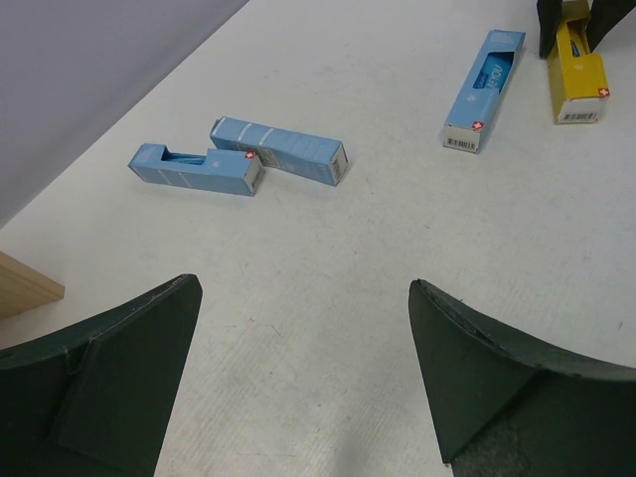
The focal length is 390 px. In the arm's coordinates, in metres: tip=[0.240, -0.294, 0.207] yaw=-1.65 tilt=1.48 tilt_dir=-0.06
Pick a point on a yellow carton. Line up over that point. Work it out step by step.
Yellow carton: at (579, 88)
Going straight down, the gripper lands at: (364, 398)
Gap right in the picture: about 0.229 m
Gap up in the picture: about 0.264 m
Picture right, in the arm's axes = (cos(yaw), sin(yaw)) = (cos(-1.65), sin(-1.65)) = (-0.079, -0.997)
Picture up, in the arm's axes = (-sin(yaw), cos(yaw)) = (0.997, -0.079)
Move = gap right * picture right + gap up * picture up = 0.229 * (-0.079, -0.997) + 0.264 * (0.997, -0.079) = (0.245, -0.249) m
Target = tip + move = (0.240, -0.294) + (0.245, -0.249) = (0.485, -0.543) m
Distance to move = sqrt(0.245^2 + (-0.249)^2) = 0.349 m
Lined up to begin with (within 0.02 m)? 0.349 >= 0.02, so no
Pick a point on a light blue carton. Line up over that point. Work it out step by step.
Light blue carton: at (220, 171)
Going straight down, the gripper lands at: (364, 398)
Gap right in the picture: about -0.139 m
Gap up in the picture: about 0.229 m
Picture right, in the arm's axes = (cos(yaw), sin(yaw)) = (cos(-1.65), sin(-1.65)) = (-0.079, -0.997)
Picture up, in the arm's axes = (-sin(yaw), cos(yaw)) = (0.997, -0.079)
Move = gap right * picture right + gap up * picture up = -0.139 * (-0.079, -0.997) + 0.229 * (0.997, -0.079) = (0.239, 0.120) m
Target = tip + move = (0.240, -0.294) + (0.239, 0.120) = (0.479, -0.174) m
Distance to move = sqrt(0.239^2 + 0.120^2) = 0.267 m
Lined up to begin with (within 0.02 m)? 0.267 >= 0.02, so no
